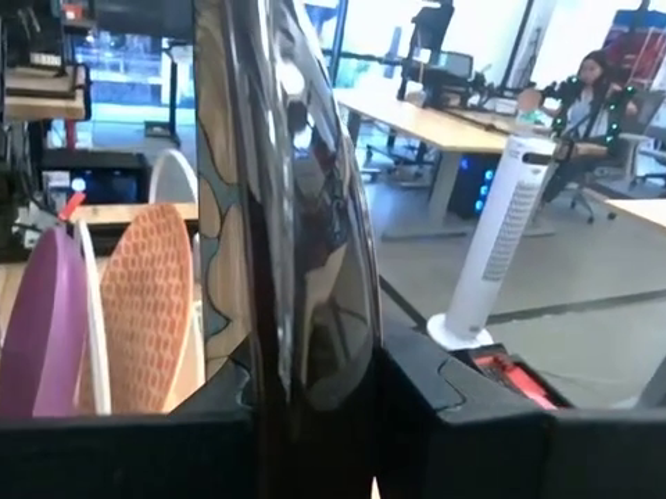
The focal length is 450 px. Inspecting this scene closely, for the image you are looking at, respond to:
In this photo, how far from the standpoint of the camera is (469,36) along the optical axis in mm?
3835

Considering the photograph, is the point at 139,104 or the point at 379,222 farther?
the point at 139,104

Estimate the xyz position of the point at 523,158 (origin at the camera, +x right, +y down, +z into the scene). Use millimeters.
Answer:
(677, -325, 1662)

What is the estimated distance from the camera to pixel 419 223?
3236 millimetres

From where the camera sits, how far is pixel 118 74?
3.750m

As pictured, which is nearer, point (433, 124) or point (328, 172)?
point (328, 172)

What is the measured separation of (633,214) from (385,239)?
1564mm

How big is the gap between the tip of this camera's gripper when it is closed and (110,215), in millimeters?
703

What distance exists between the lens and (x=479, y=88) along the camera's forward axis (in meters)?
3.770

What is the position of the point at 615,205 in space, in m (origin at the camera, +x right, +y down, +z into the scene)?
(0.920, -0.143, 1.544)

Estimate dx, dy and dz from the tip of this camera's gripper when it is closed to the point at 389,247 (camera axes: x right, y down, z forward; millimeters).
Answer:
(336, -31, 2701)

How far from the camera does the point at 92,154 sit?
6.575 ft

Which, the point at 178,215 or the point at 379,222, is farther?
the point at 379,222

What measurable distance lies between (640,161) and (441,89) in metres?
2.054

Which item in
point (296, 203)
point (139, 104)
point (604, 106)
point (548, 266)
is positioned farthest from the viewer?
point (139, 104)

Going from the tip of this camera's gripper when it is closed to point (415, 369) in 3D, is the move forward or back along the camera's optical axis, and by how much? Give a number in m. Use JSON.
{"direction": "back", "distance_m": 0.037}

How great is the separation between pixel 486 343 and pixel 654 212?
804 mm

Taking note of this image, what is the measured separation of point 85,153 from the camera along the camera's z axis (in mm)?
2014

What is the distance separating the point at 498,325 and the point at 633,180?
2977 mm

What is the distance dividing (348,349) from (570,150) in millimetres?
3667

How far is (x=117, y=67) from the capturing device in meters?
3.735

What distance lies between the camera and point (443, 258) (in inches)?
109.86

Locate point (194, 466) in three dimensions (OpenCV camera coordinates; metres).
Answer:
(-0.011, 0.017, 0.034)

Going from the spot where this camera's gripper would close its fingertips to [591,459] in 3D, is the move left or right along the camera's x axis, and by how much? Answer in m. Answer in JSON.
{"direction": "right", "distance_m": 0.019}

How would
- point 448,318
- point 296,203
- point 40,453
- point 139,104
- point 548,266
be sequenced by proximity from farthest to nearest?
point 139,104 > point 548,266 > point 448,318 > point 296,203 > point 40,453

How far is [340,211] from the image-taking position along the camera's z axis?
7.3cm

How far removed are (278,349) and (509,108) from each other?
407.8cm
